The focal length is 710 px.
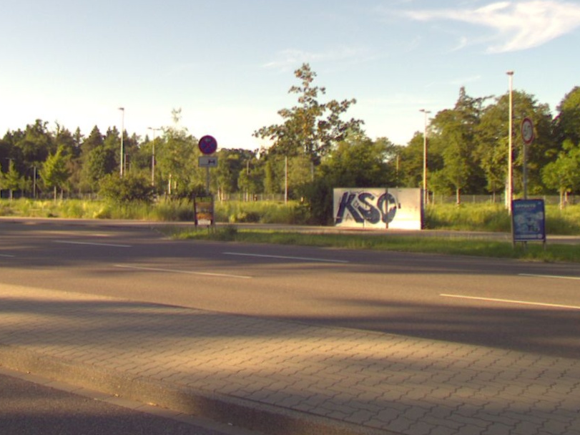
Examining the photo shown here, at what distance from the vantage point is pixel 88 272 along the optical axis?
39.9ft

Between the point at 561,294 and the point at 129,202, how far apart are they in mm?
25327

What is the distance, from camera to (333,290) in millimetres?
10486

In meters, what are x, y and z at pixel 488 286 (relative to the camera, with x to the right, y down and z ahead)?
(2.76, 0.94, 11.14)

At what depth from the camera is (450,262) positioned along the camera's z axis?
1541 cm

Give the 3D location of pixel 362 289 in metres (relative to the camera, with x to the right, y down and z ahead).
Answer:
(0.97, 0.97, 10.57)

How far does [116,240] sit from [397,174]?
1257 cm

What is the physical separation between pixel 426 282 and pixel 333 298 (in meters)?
2.49

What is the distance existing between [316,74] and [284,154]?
339cm

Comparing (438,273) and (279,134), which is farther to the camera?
(279,134)

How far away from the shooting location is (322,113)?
3003 centimetres

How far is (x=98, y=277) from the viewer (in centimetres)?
1148

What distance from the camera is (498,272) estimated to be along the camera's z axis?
13.2 metres

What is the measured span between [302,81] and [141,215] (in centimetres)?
937

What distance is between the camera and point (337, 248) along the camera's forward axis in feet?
61.0

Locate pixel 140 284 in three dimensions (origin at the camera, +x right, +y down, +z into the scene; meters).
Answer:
(-2.20, 0.97, 10.44)

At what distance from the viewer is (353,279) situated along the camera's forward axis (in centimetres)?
1186

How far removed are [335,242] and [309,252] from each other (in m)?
1.88

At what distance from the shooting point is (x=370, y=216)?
2665 cm

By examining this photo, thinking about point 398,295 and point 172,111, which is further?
point 172,111

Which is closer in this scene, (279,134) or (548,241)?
(548,241)

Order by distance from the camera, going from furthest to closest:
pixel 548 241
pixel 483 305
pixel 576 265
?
pixel 548 241 → pixel 576 265 → pixel 483 305

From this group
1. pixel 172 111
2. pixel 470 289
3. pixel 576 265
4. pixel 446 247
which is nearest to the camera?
pixel 470 289
